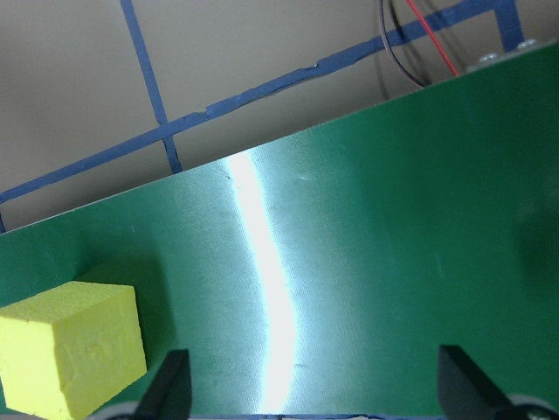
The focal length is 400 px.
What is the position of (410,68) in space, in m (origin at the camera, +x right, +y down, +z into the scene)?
(0.077, -0.084, 0.242)

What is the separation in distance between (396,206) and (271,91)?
0.136m

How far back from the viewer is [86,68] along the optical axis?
346 millimetres

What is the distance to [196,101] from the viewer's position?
307mm

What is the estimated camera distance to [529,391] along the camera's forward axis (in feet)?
0.581

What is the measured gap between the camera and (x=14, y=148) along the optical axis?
0.403 metres

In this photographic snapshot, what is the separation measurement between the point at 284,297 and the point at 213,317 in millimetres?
51

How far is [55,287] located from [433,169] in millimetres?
258

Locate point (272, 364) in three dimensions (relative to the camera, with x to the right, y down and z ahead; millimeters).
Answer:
(-6, 89, 232)

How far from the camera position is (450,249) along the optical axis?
0.604 feet

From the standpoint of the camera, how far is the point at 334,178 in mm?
200

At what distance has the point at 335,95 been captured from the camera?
10.37 inches

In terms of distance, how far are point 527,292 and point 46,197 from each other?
1.339ft

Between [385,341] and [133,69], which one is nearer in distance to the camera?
[385,341]

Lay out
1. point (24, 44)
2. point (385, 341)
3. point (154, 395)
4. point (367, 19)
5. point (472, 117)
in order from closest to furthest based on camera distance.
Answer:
point (154, 395), point (472, 117), point (385, 341), point (367, 19), point (24, 44)

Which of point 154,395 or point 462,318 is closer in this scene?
point 154,395

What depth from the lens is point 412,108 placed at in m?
0.180

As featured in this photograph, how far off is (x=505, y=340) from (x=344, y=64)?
180 mm

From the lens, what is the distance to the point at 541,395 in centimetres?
17.5

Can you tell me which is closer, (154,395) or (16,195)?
(154,395)

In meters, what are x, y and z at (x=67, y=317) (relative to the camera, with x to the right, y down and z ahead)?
(-0.120, 0.060, 0.224)

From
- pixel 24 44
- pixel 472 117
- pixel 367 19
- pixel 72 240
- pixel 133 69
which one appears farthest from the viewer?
pixel 24 44

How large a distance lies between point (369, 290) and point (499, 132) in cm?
9.3
